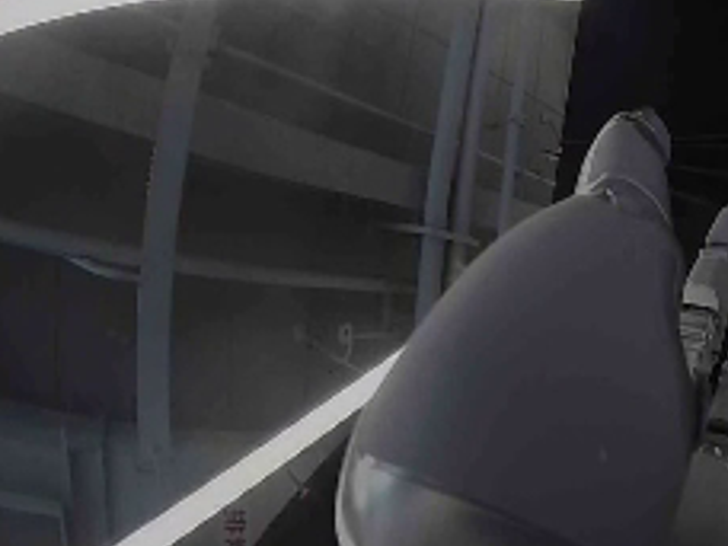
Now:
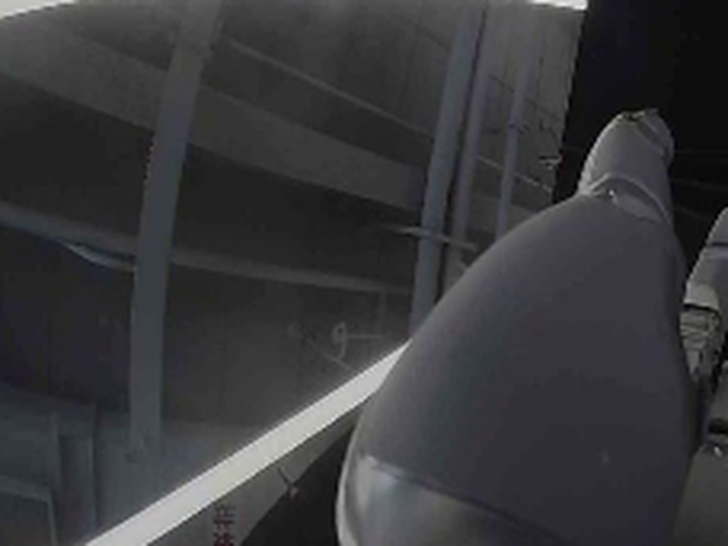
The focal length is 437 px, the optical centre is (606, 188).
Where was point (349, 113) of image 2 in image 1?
[349, 114]
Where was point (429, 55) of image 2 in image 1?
[427, 53]
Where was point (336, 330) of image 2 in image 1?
[342, 331]
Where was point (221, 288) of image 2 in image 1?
[226, 295]
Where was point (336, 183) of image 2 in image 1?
[338, 184]
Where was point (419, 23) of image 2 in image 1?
[417, 21]
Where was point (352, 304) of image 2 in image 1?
[357, 305]
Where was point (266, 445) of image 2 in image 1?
[275, 448]
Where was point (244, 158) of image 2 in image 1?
[245, 163]
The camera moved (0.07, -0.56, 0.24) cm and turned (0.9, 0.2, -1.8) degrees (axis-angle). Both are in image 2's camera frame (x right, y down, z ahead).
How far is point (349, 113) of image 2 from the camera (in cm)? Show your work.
Same point in image 1: (349, 114)
Lens distortion: too large to triangulate
Estimated depth: about 204.1 cm
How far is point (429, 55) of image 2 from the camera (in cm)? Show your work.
Same point in image 1: (427, 53)
Lens distortion: too large to triangulate
Estimated depth: about 237.1 cm
